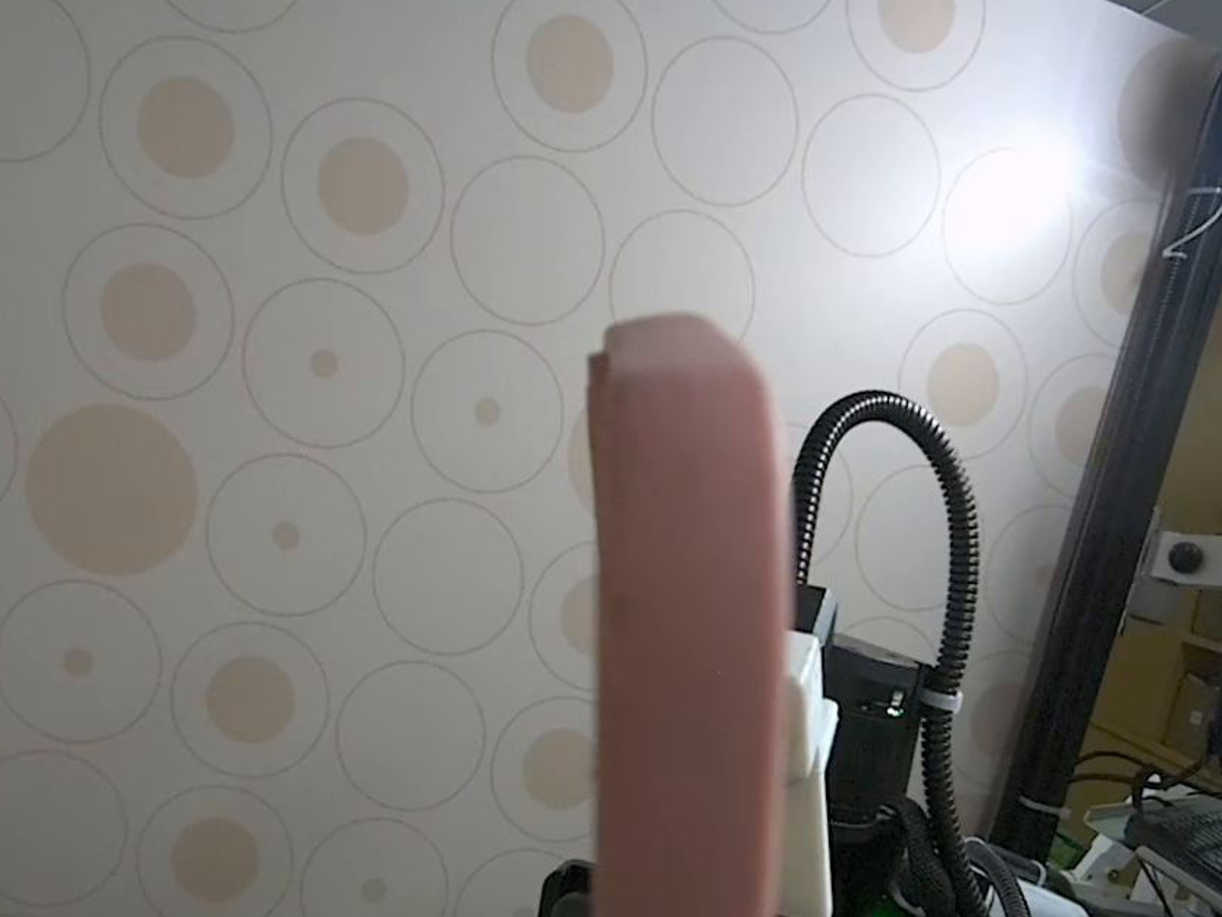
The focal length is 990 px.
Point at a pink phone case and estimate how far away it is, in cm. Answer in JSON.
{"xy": [685, 435], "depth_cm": 5.5}
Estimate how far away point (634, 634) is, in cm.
5.6
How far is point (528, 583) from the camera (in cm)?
70.9
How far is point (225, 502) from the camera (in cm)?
66.6
